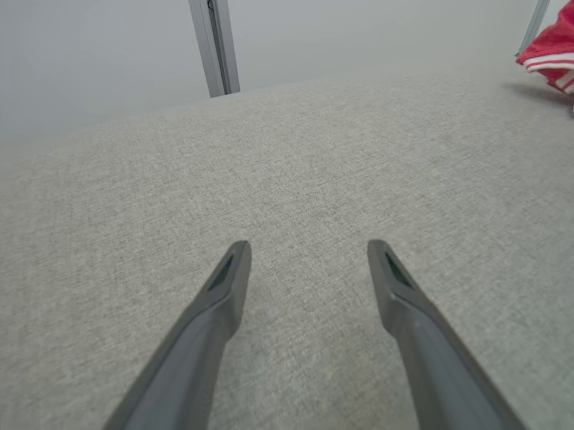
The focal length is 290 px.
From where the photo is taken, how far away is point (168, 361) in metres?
0.065

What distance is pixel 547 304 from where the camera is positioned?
0.107 metres

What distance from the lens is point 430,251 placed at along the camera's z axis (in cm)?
12.8

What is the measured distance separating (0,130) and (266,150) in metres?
0.511

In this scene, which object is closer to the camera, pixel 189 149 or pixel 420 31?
pixel 189 149

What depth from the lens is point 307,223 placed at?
0.478 feet

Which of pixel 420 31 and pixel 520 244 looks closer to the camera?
pixel 520 244

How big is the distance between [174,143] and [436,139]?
188 millimetres

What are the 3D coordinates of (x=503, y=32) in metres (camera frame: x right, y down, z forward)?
(0.634, -0.542, 0.802)

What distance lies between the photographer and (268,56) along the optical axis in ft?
2.001

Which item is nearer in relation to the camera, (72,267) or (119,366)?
(119,366)

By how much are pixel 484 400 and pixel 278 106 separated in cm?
25.4

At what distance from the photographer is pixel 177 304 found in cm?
11.8

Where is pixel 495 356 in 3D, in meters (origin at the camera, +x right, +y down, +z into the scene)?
(0.074, 0.050, 0.094)

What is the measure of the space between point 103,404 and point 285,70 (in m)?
0.662

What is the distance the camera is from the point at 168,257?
0.137 meters

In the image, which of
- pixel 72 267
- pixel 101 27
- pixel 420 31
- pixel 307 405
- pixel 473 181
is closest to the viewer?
pixel 307 405

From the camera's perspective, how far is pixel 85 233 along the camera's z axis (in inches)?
6.05

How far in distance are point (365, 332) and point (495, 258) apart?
0.073 meters

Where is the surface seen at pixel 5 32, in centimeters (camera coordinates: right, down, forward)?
(-38.1, -24.8, 41.7)

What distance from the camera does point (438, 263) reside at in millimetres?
123

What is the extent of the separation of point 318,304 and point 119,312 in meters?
0.077

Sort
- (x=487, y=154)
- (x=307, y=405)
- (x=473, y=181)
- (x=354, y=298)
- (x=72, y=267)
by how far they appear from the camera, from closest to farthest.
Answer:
(x=307, y=405) < (x=354, y=298) < (x=72, y=267) < (x=473, y=181) < (x=487, y=154)
